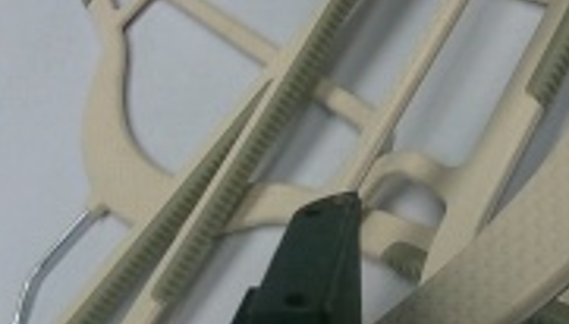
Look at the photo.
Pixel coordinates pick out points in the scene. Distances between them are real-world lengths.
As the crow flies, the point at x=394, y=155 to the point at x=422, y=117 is 12mm.
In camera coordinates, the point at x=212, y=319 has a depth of 177mm.
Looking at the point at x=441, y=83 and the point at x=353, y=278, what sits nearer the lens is the point at x=353, y=278.
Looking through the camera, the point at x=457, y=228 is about 145mm away.
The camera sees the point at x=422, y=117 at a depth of 171mm.
